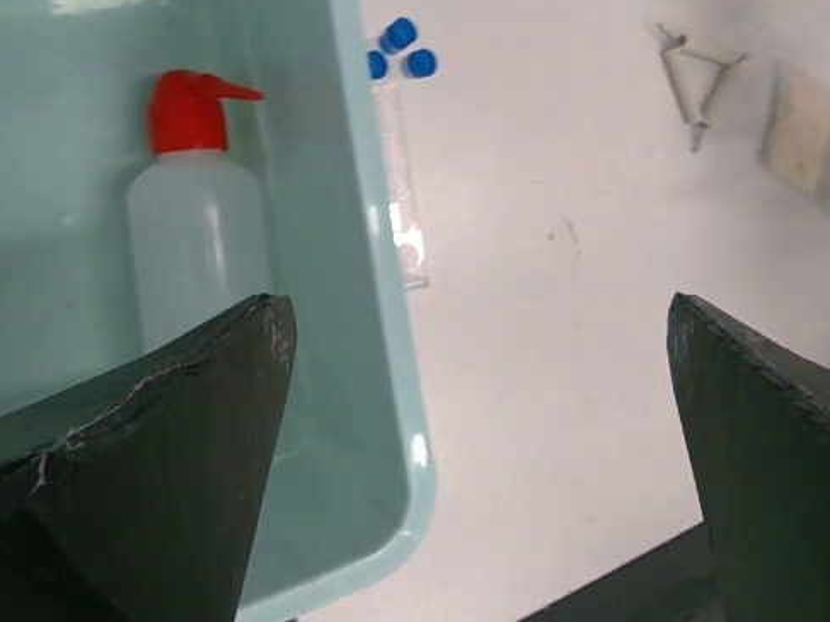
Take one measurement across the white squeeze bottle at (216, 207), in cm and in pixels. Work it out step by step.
Actual size ≈ 5.6 cm
Edges: (130, 212), (263, 205)
Size in pixels = √((263 - 130)² + (212 - 205)²) = 133 px
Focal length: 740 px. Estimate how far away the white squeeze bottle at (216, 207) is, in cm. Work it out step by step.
Depth = focal length · actual size / size in pixels = 740 · 5.6 / 133 = 31.2 cm
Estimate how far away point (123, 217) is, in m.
0.353
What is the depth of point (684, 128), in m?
0.522
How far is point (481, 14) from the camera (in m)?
0.444
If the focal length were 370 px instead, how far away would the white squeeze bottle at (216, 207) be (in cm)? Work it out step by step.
Depth = focal length · actual size / size in pixels = 370 · 5.6 / 133 = 15.6 cm
